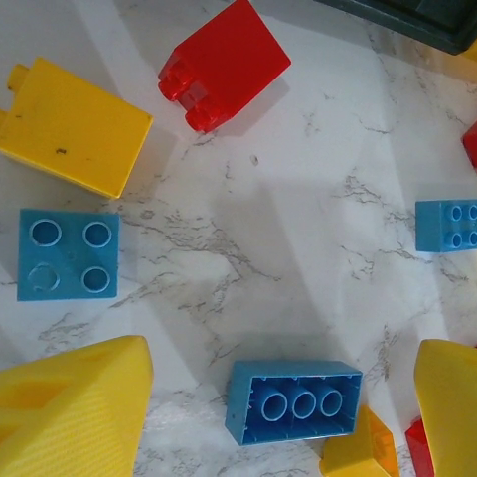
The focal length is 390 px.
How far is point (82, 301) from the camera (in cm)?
15.6
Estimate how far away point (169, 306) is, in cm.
17.3
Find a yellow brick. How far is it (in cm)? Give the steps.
Pixel: (66, 128)
Edges: (47, 171), (90, 84)
Size in pixels = sqrt((90 - 47)^2 + (171 - 84)^2) = 97 px
True size ≈ 3.1 cm
Distance = focal length * true size / size in pixels = 390 * 3.1 / 97 = 12.5 cm
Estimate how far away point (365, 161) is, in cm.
22.3
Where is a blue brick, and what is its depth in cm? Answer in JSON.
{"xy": [282, 401], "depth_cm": 17.7}
